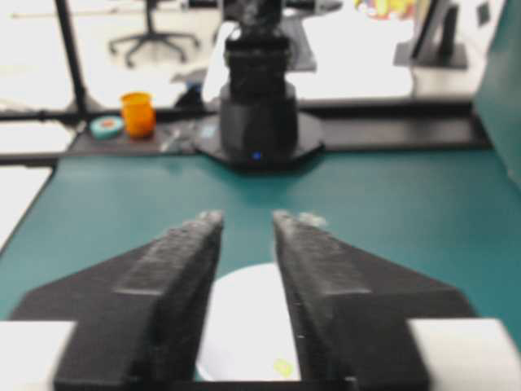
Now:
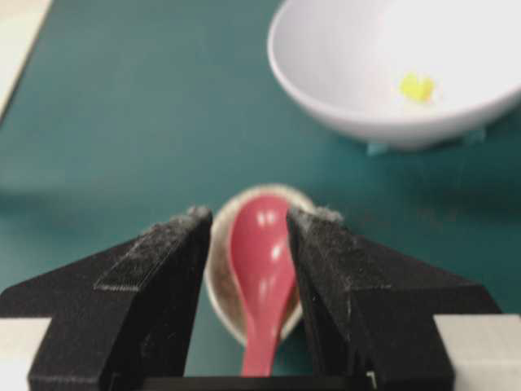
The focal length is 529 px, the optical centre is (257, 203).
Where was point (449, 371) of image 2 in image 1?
on the gripper
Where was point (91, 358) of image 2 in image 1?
on the gripper
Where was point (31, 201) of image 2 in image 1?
out of view
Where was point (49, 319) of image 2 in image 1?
on the gripper
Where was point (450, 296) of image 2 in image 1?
on the gripper
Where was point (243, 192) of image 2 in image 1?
out of view
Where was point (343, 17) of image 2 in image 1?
[242, 309]
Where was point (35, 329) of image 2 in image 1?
on the gripper
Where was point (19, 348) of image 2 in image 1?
on the gripper
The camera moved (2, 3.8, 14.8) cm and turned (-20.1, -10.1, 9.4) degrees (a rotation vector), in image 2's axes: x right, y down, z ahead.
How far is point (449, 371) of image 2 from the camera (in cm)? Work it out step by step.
Same point in image 1: it moves with the camera, so can't triangulate
Estimated depth ≈ 7.5 cm
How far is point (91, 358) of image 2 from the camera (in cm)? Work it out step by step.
Same point in image 1: it moves with the camera, so can't triangulate
Estimated depth ≈ 7.8 cm
